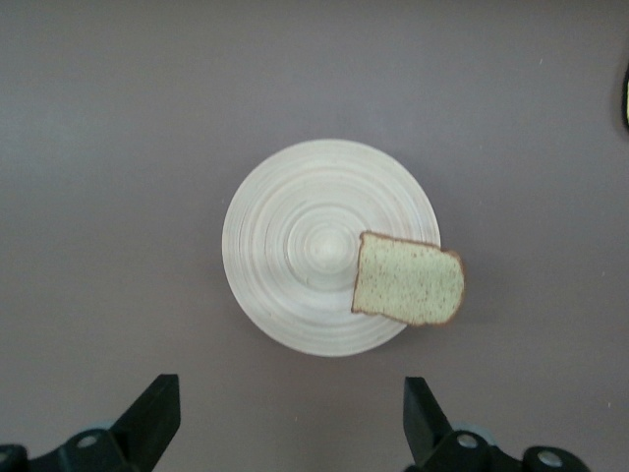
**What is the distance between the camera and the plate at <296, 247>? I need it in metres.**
About 0.555 m.

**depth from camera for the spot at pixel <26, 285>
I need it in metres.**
About 0.623 m.

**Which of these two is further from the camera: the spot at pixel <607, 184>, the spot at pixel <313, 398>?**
The spot at pixel <313, 398>.

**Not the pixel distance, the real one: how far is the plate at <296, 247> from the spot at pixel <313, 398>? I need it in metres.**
About 0.241 m.

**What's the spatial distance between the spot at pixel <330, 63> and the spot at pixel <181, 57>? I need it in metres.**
About 0.217 m.

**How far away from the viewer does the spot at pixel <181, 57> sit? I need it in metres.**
About 0.545 m.

